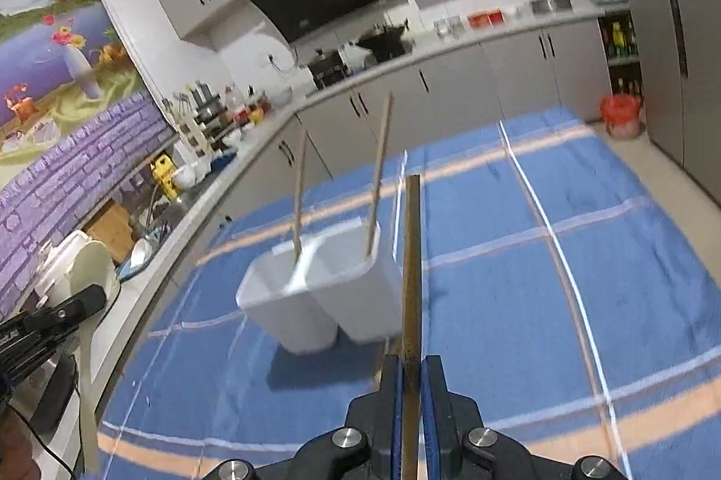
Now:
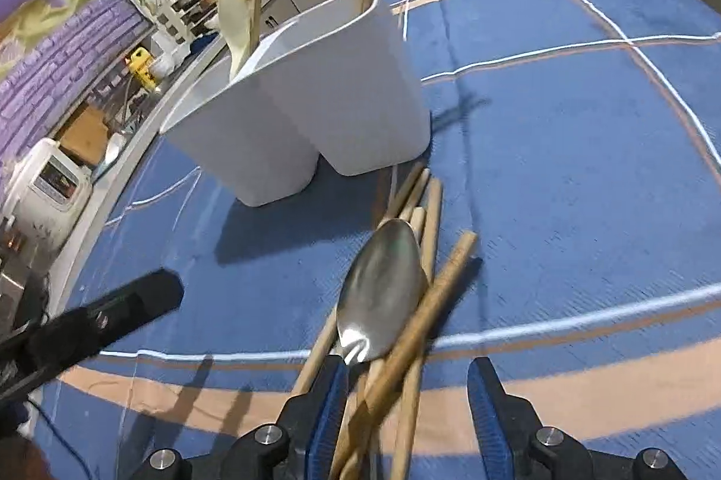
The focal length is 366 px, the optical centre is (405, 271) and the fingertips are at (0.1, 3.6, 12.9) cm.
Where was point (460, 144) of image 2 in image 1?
[426, 324]
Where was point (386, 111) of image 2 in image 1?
[383, 311]
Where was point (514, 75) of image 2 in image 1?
[466, 268]
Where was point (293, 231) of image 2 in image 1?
[322, 374]
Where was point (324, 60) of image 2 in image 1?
[349, 286]
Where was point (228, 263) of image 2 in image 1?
[277, 390]
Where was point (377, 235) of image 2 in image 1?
[377, 386]
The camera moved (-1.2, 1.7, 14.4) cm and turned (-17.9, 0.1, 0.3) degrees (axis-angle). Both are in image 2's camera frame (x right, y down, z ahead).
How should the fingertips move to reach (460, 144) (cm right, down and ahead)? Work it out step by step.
Match in image 1: (426, 324)
Lens distortion: too large to triangulate
Depth ≈ 20.0 cm
Right of the camera ≈ 3.2 cm
Down from the camera ≈ -7.3 cm
Offset = (right, down, depth) - fingertips = (3.2, -7.3, 20.0) - (0.1, 3.6, 12.9) = (3.1, -10.9, 7.1) cm
Between the fingers? no
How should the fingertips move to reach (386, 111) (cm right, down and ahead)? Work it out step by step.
Match in image 1: (383, 311)
Lens distortion: too large to triangulate
Depth ≈ 17.6 cm
Right of the camera ≈ -1.0 cm
Down from the camera ≈ -8.2 cm
Offset = (right, down, depth) - fingertips = (-1.0, -8.2, 17.6) - (0.1, 3.6, 12.9) = (-1.1, -11.8, 4.7) cm
Between the fingers? no
